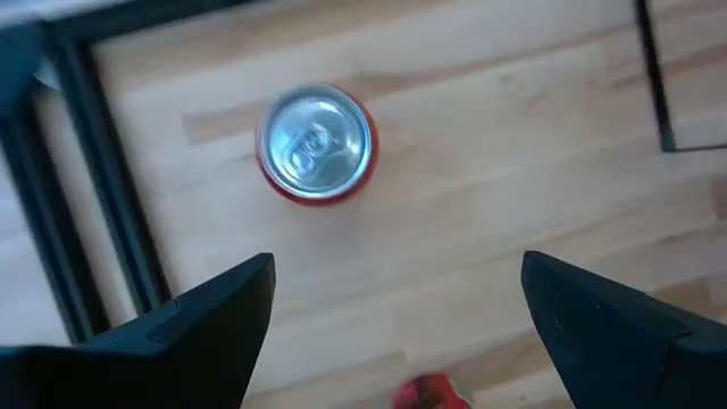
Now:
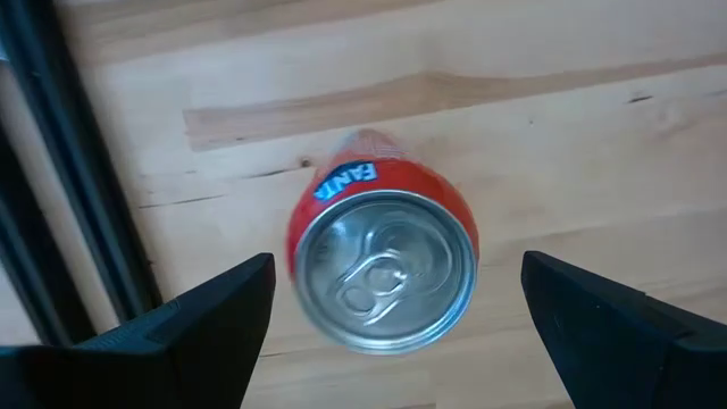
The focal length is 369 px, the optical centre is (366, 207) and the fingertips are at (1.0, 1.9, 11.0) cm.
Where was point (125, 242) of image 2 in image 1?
[136, 219]
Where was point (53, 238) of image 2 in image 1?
[77, 225]
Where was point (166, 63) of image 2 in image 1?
[171, 84]
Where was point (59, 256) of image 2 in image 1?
[79, 242]
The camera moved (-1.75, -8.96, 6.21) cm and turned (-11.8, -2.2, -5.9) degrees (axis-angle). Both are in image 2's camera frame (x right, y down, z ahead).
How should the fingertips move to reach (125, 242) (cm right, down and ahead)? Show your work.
Match in image 1: (136, 219)
Lens distortion: small
With the camera's turn undone = (136, 219) rotated by (11.8, 2.2, 5.9) degrees = (155, 120)
Shift in y = 120 − 242 = -122 px
Pixels from centre = 120 − 207 = -87 px
Depth = (focal length × move down − pixels from centre × move ahead) / shift = (369 × (-8.96) − (-87) × 6.21) / (-122) = (-3306.24 − (-540.27)) / (-122) = -2765.97 / (-122) = 22.7 cm
Right of the camera ≈ -15.0 cm
Down from the camera ≈ 2.2 cm
Offset = (right, down, depth) − fingertips = (-15.0, 2.2, 22.7) − (1.0, 1.9, 11.0) = (-16.0, 0.3, 11.7) cm
Is that point where the fingertips would close? no
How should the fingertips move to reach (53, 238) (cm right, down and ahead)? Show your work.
Match in image 1: (77, 225)
Lens distortion: small
With the camera's turn undone = (77, 225) rotated by (11.8, 2.2, 5.9) degrees = (98, 120)
Shift in y = 120 − 238 = -118 px
Pixels from centre = 120 − 207 = -87 px
Depth = (focal length × move down − pixels from centre × move ahead) / shift = (369 × (-8.96) − (-87) × 6.21) / (-118) = (-3306.24 − (-540.27)) / (-118) = -2765.97 / (-118) = 23.4 cm
Right of the camera ≈ -20.1 cm
Down from the camera ≈ 2.0 cm
Offset = (right, down, depth) − fingertips = (-20.1, 2.0, 23.4) − (1.0, 1.9, 11.0) = (-21.1, 0.1, 12.4) cm
Is that point where the fingertips would close? no
